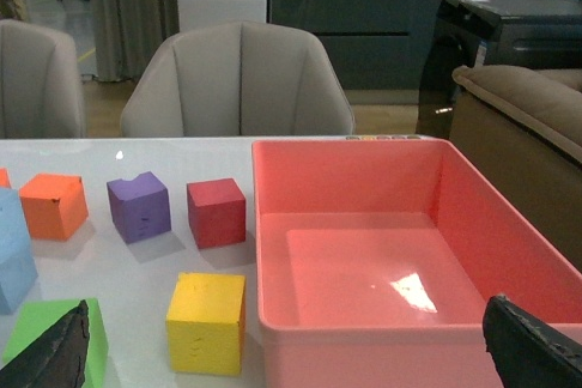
In camera coordinates, the yellow cube has a depth of 38.1 centimeters.
For the yellow cube, the width is 6.2 centimeters.
A string stretched from the yellow cube located at (207, 321) to the red bin located at (383, 387) would measure 14.0 centimeters.
